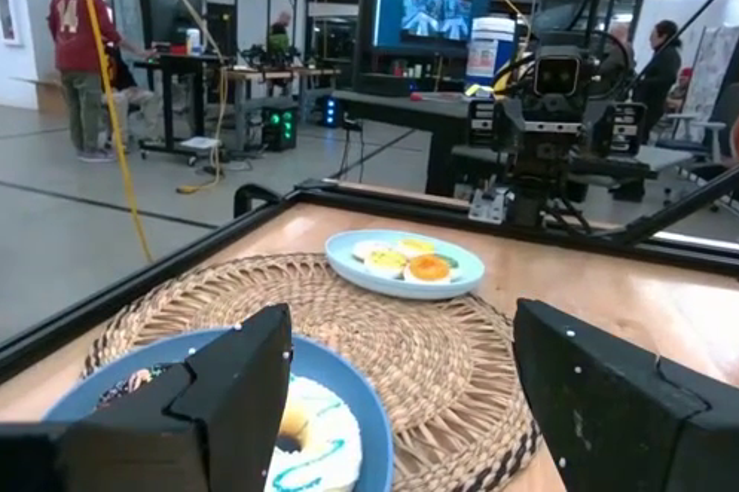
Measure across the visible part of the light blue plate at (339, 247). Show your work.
Actual size ≈ 17.5 cm
Edges: (326, 252), (480, 277)
Size in the image = √((480 - 326)² + (277 - 252)²) = 156 px
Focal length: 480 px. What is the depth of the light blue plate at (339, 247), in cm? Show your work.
Depth = focal length · actual size / size in the image = 480 · 17.5 / 156 = 53.8 cm
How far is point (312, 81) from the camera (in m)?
5.670
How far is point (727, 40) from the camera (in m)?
4.802
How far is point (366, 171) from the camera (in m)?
3.982
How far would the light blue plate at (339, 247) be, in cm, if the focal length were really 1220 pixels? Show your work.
Depth = focal length · actual size / size in the image = 1220 · 17.5 / 156 = 136.9 cm
